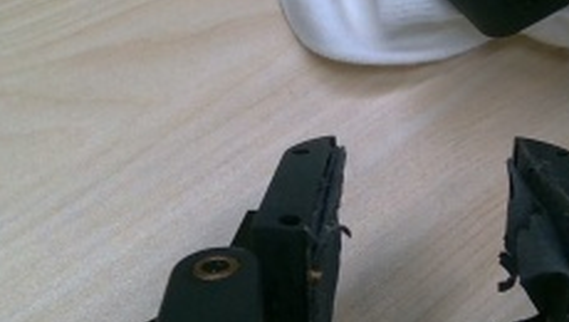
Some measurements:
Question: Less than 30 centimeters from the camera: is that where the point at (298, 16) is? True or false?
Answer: true

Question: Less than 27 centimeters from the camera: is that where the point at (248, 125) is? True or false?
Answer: true

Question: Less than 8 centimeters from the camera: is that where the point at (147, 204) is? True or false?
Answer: false

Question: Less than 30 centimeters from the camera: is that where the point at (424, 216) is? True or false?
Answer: true

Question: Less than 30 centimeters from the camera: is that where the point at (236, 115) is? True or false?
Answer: true

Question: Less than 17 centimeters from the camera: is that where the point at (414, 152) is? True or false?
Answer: true

